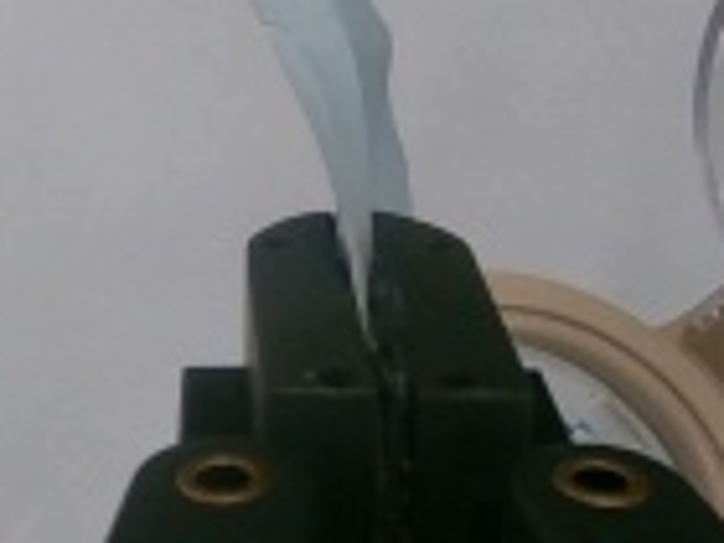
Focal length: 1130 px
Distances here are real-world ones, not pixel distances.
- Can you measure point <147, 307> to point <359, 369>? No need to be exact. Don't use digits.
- one hundred seventy-one millimetres
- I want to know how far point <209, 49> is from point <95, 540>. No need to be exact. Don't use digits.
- one hundred twenty-nine millimetres
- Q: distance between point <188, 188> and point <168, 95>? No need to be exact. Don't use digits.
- twenty-seven millimetres
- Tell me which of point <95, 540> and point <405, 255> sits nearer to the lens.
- point <405, 255>
